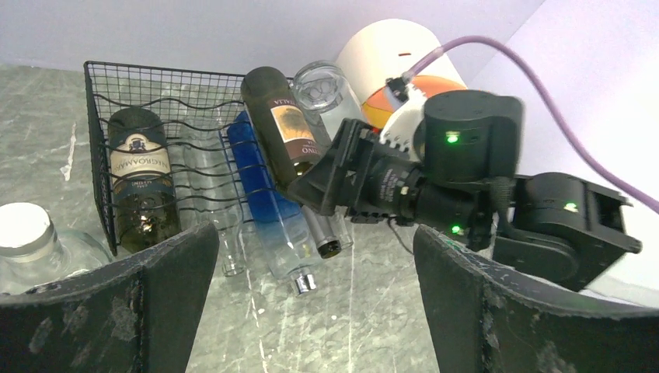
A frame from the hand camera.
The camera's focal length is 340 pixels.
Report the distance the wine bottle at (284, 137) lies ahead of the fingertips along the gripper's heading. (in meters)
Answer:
Approximately 0.242 meters.
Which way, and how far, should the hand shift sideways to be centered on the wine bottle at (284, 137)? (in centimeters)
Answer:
Left by 5.3 centimeters.
